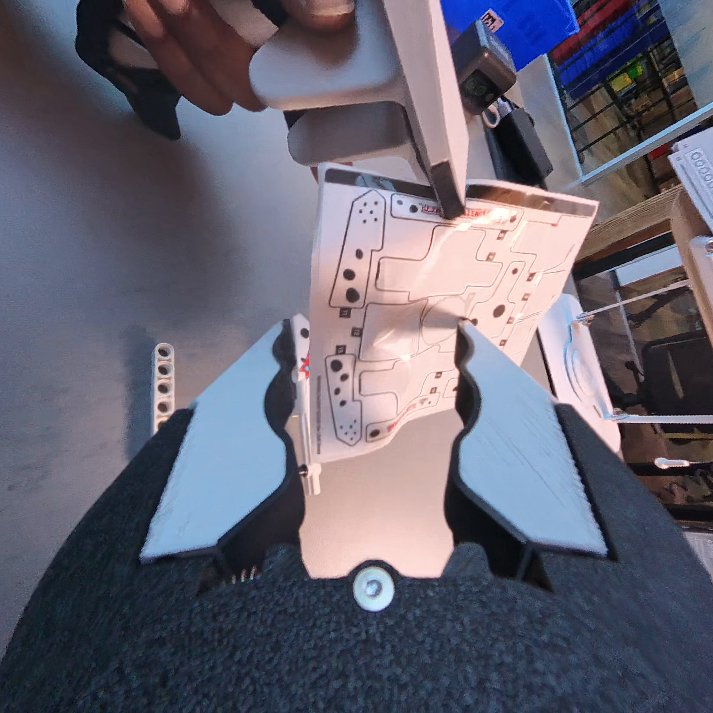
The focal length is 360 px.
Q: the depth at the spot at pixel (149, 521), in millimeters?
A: around 67 millimeters
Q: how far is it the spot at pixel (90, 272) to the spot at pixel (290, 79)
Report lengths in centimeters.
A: around 11 centimeters
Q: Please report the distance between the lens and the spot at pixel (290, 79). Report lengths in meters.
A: around 0.11 meters
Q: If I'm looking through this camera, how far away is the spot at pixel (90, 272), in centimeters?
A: around 16 centimeters
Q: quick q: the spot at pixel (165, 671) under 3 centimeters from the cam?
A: no
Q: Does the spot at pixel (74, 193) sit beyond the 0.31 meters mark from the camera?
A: no
